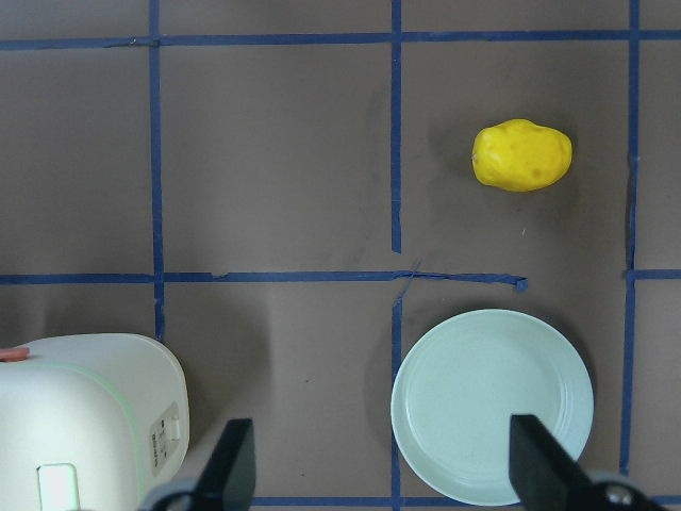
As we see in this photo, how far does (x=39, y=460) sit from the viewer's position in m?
0.331

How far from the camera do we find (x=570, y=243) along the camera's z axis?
503 millimetres

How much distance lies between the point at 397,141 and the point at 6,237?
41.8cm

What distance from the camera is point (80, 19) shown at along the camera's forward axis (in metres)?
0.496

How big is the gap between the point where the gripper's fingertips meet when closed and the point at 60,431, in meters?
0.277

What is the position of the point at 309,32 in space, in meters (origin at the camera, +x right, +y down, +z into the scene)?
(-0.038, -0.221, 0.494)

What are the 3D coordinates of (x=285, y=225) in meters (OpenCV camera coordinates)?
(-0.063, -0.028, 0.506)

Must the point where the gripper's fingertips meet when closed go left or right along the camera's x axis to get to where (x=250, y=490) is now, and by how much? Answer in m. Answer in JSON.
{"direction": "left", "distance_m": 0.039}

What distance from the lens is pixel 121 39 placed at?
1.630 feet

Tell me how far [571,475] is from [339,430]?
0.430 meters

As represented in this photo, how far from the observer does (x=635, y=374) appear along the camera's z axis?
510mm

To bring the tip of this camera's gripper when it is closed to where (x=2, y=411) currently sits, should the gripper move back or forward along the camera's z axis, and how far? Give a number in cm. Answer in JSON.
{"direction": "forward", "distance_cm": 17.1}

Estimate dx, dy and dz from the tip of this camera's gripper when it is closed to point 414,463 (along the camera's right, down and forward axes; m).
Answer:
(0.057, 0.153, 0.335)

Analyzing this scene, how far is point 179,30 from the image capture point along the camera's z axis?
1.626 ft

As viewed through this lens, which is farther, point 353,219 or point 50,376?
point 353,219

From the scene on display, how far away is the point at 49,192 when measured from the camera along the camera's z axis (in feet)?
1.661

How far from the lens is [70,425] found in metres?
0.335

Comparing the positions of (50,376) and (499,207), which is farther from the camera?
(499,207)

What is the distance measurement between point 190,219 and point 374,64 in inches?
9.63

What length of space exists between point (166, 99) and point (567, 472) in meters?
0.496

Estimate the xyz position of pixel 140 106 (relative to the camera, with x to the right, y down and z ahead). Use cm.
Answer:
(-21.0, -14.8, 50.0)

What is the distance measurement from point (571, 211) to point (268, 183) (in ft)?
1.021

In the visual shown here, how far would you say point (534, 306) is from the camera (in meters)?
0.508

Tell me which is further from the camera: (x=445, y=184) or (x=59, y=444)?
(x=445, y=184)

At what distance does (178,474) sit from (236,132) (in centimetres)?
36.6
